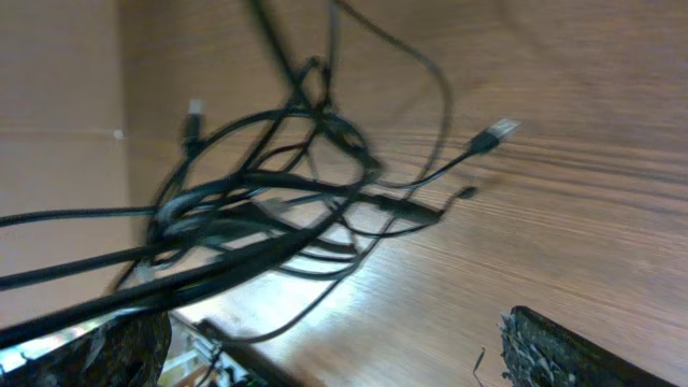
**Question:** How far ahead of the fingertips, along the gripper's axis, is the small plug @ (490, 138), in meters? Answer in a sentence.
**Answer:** The axial distance from the jaws to the small plug @ (490, 138) is 0.192 m.

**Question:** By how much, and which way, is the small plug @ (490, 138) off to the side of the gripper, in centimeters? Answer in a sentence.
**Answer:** The left/right gap between the gripper fingers and the small plug @ (490, 138) measures 11.5 cm to the right.

